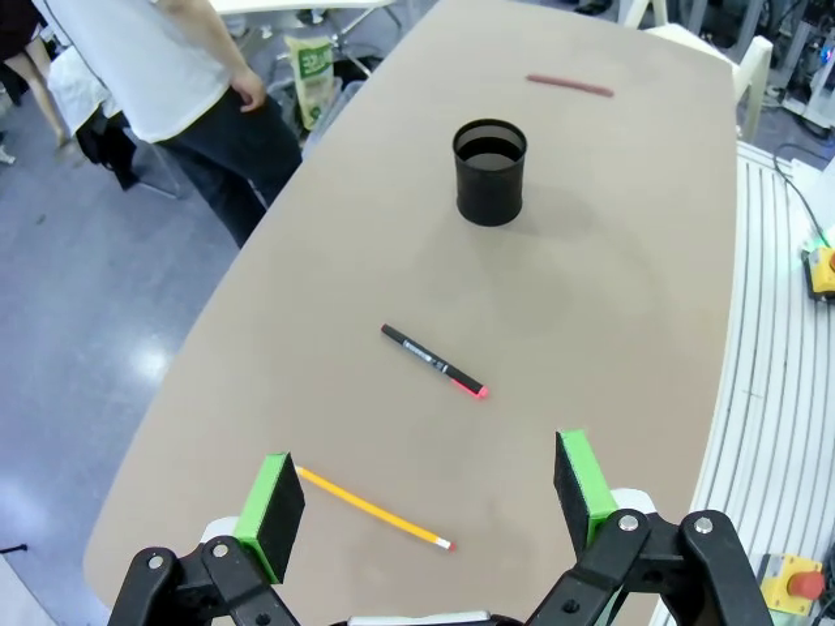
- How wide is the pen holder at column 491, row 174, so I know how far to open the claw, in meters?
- 0.074 m
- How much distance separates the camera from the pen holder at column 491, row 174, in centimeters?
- 48.0 cm
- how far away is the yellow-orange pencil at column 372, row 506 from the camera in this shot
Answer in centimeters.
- 43.5 cm
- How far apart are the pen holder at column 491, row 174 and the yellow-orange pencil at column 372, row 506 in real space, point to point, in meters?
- 0.360 m
